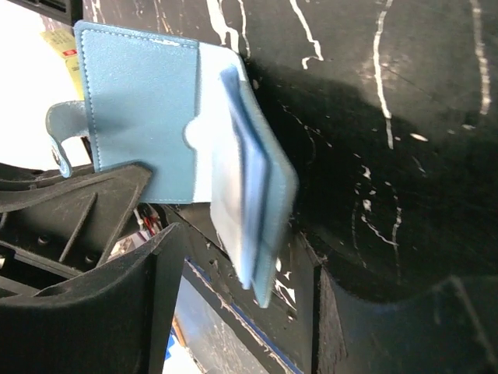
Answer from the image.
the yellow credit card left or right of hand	left
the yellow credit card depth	39.1 cm
